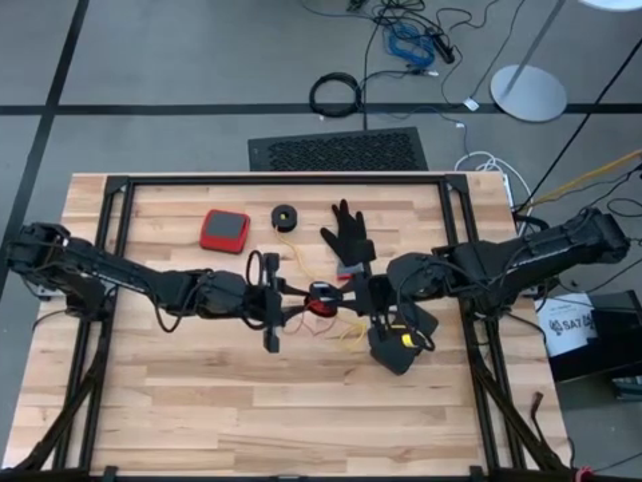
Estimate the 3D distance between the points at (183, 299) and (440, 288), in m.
0.429
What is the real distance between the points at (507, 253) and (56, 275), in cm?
71.3
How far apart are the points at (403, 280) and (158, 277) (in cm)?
40.4
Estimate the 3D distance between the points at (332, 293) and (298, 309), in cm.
7.3
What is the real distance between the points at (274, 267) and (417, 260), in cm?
25.7
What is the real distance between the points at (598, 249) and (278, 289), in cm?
52.3
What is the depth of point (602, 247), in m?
0.663
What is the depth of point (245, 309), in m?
0.760
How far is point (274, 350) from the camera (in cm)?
77.2
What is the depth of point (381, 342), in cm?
71.1
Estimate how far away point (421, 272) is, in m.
0.615
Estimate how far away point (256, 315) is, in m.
0.741
